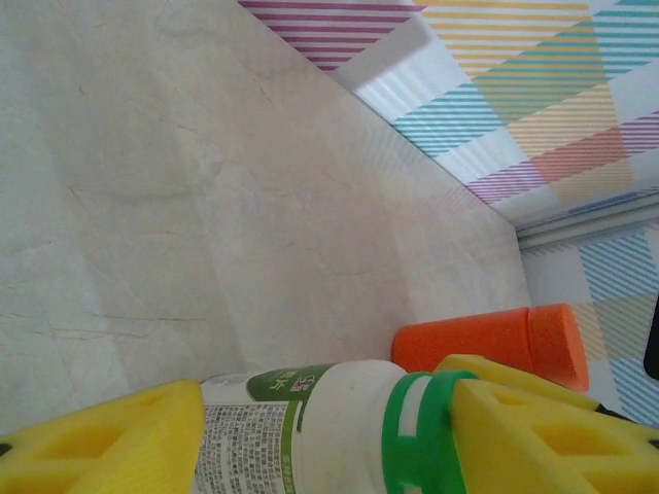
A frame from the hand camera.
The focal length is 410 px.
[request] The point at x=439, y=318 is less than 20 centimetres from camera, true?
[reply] nope
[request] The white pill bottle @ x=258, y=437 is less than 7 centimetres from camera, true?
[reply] nope
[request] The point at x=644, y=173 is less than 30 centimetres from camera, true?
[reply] nope
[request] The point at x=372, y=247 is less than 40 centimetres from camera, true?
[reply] yep
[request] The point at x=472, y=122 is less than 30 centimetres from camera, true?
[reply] nope
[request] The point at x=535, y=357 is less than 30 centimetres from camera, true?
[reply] yep
